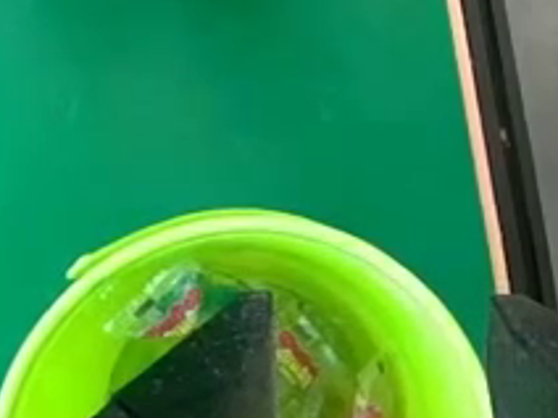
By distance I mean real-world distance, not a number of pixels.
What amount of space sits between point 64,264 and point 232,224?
13.1cm

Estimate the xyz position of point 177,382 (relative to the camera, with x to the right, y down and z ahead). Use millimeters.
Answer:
(-9, 16, 79)

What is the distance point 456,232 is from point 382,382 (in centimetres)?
9.0

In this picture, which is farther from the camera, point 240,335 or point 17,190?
point 17,190

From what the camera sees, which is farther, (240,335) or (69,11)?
(69,11)

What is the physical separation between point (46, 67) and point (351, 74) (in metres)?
0.131

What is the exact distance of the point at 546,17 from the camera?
1248 millimetres

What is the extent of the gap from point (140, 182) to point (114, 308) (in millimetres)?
104

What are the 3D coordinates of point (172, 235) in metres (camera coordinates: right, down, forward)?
(-0.031, 0.007, 0.249)

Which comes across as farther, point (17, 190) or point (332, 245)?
point (17, 190)

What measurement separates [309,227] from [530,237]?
0.166m

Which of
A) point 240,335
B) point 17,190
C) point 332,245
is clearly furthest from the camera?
point 17,190

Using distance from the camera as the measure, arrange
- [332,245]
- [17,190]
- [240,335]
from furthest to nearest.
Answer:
[17,190] > [332,245] > [240,335]

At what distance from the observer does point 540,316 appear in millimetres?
97

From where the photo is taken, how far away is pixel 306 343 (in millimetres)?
332

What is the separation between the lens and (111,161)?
1.189ft

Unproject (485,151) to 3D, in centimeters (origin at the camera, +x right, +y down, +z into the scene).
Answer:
(9.3, -2.6, 38.0)

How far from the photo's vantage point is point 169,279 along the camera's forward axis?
0.271 m

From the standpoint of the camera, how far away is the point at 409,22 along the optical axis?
1.245ft

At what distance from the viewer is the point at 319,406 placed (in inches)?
12.83

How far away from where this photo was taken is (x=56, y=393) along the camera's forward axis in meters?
0.265

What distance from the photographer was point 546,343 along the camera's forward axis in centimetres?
8.9

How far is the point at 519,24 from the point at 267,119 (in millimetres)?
973
